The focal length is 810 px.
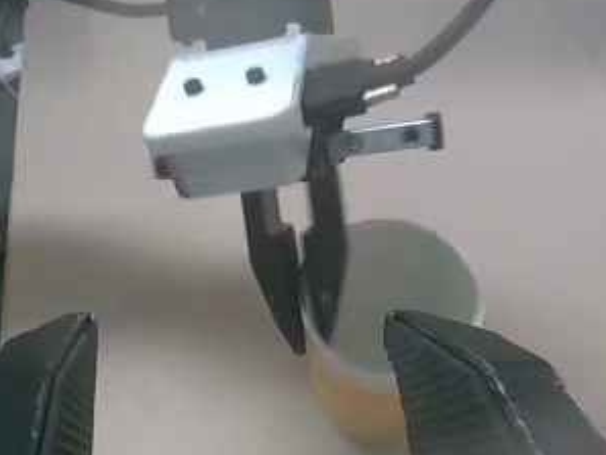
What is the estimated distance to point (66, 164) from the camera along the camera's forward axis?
47.5cm

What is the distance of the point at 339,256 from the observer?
12.69 inches

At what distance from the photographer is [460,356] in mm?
85

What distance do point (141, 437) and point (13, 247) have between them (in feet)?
0.46

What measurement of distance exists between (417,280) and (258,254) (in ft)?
0.22

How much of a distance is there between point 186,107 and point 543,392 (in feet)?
0.60

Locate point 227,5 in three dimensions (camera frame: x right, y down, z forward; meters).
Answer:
(-0.027, -0.079, 0.288)

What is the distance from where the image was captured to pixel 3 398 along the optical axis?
7.0cm

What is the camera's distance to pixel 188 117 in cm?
24.1

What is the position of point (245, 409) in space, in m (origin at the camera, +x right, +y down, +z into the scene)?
(-0.027, 0.085, 0.376)

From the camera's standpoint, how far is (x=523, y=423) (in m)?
0.07

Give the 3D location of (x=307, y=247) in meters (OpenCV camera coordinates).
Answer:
(0.001, 0.008, 0.322)

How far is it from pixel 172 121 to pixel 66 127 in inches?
10.98

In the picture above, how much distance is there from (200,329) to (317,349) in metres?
0.10

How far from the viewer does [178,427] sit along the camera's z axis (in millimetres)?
366

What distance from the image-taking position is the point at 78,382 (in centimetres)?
8.1

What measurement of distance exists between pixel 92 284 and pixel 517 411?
1.202 ft

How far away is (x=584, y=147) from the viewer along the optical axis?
0.51m
